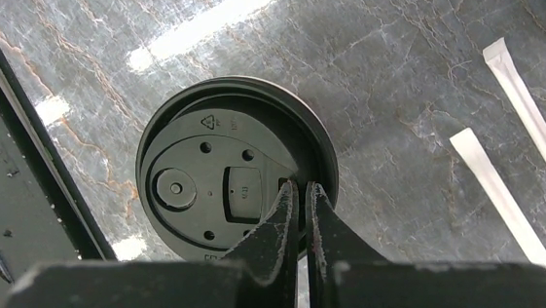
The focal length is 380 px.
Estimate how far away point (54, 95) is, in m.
0.27
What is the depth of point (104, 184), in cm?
27.9
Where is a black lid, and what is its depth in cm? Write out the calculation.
Pixel: (218, 151)
Edge pixels: (141, 201), (317, 119)
Apparent size = √((317 − 141)² + (201 − 119)²) = 194 px
True size ≈ 8.3 cm
Distance from the camera = focal length × true size ÷ apparent size = 380 × 8.3 ÷ 194 = 16.3 cm
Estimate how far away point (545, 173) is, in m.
0.24
